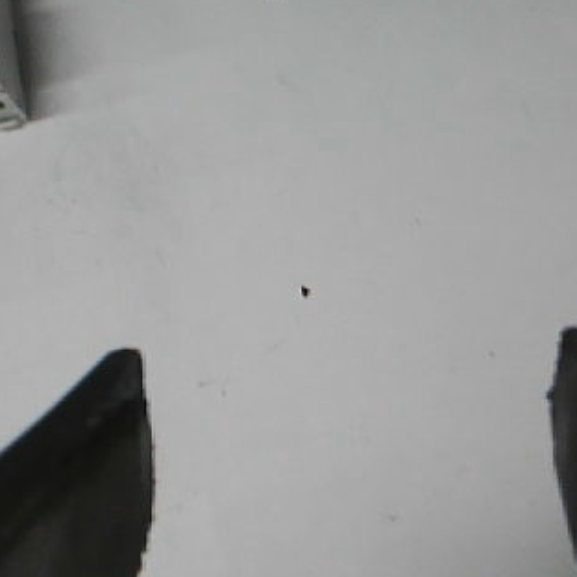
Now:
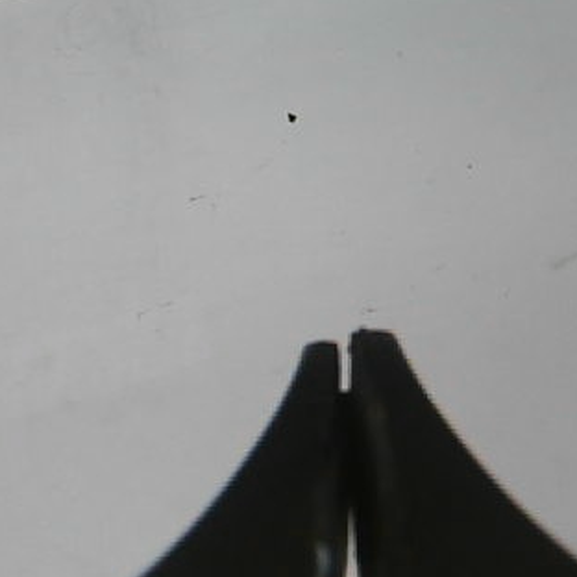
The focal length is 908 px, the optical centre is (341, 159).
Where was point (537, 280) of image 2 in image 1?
hidden
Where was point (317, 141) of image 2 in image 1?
[330, 320]
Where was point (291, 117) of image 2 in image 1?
[304, 291]
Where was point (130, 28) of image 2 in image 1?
[128, 178]
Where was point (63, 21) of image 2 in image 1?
[55, 166]
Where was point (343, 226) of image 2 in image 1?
[362, 423]
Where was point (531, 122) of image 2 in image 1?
[552, 307]
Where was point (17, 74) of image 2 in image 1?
[6, 229]
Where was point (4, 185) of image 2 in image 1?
out of view
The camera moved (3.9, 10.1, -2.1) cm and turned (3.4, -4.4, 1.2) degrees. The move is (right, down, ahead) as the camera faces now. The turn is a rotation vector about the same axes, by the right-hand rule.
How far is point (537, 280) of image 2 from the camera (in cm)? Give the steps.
In image 1: hidden, so can't triangulate
Depth ≈ 36.6 cm
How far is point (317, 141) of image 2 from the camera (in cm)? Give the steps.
In image 1: (330, 320)
Lens distortion: small
Corrected for the turn = (330, 320) rotated by (-3.4, 4.4, -1.2) degrees = (404, 376)
Disparity in y = 376 − 141 = 235 px
Pixels from centre = 376 − 159 = 217 px
Depth = (focal length × move down − pixels from centre × move ahead) / disparity = (908 × 10.1 − 217 × (-2.1)) / 235 = (9170.8 − (-455.7)) / 235 = 9626.5 / 235 = 41.0 cm
